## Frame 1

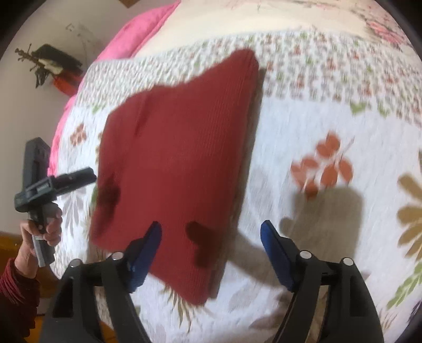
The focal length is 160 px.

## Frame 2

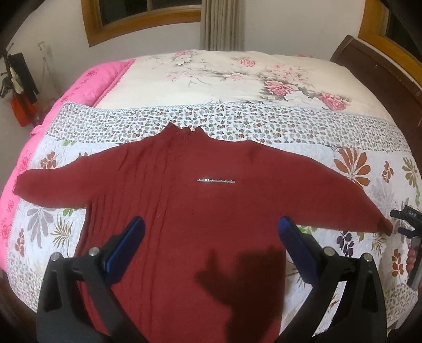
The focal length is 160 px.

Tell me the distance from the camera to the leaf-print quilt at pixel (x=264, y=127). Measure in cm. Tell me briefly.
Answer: 38.2 centimetres from the camera.
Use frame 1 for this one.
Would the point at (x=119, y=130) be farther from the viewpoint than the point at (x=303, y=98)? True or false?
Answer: True.
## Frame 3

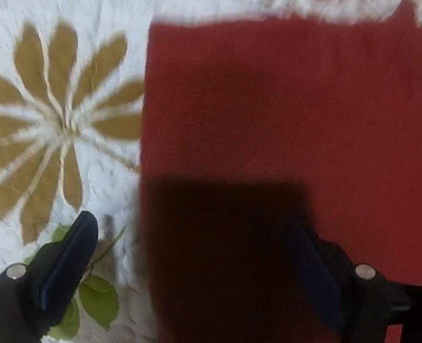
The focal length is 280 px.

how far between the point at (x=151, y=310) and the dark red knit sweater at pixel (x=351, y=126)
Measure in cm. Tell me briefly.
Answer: ~12.3 centimetres
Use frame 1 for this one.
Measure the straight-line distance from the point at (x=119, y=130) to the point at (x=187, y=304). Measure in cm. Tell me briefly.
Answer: Close to 28.9 centimetres.
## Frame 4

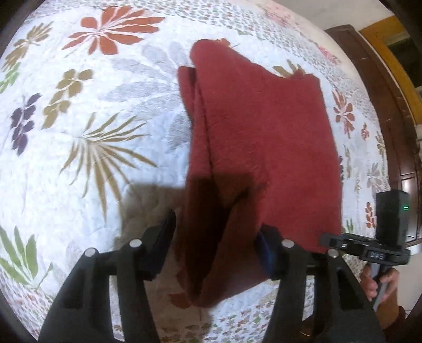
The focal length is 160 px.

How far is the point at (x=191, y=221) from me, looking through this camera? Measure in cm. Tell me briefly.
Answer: 10.9 centimetres or so.
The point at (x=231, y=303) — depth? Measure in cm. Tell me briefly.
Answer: About 13.4 centimetres.
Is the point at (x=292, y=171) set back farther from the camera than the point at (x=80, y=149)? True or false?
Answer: True.
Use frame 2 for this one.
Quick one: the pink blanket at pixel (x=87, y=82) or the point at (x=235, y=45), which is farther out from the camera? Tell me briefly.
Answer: I think the point at (x=235, y=45).
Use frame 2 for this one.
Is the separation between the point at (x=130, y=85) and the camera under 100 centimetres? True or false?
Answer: True.
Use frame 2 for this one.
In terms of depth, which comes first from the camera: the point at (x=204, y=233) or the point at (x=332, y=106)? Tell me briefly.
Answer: The point at (x=204, y=233) is the nearer one.
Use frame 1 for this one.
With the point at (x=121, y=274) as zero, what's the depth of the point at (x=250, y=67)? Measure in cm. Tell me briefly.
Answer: About 10.8 centimetres further away.
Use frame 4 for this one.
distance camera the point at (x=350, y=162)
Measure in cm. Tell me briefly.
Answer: Looks like 31.1 centimetres.
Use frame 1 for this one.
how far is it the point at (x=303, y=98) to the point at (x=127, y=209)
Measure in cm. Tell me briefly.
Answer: Looks like 27.8 centimetres.
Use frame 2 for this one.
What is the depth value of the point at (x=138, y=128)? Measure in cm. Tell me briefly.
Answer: Roughly 40.9 centimetres from the viewpoint.
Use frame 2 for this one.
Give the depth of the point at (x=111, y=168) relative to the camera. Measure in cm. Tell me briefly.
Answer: Estimated at 34.1 centimetres.
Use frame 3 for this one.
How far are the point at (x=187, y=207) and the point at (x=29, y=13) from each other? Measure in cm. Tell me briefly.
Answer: They're about 14.4 centimetres apart.
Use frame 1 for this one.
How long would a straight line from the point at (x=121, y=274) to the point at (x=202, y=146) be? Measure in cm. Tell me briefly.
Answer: About 13.5 centimetres, straight-line.
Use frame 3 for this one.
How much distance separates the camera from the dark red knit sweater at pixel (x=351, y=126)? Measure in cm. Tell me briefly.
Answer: Its depth is about 12.6 centimetres.
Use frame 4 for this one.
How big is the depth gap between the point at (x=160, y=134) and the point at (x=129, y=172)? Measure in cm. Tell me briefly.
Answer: About 2.1 centimetres further away.
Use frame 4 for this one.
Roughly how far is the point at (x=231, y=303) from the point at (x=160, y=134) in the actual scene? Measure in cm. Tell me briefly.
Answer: About 19.1 centimetres, straight-line.
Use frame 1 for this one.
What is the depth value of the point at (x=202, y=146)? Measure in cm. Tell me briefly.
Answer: I'd say 16.4 centimetres.
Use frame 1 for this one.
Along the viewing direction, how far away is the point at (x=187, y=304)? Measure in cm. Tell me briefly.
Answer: Roughly 16.9 centimetres from the viewpoint.
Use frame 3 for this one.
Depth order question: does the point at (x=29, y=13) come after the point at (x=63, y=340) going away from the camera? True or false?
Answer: True.
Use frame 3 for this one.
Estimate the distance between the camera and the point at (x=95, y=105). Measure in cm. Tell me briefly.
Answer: The camera is 11.7 centimetres from the point at (x=95, y=105).
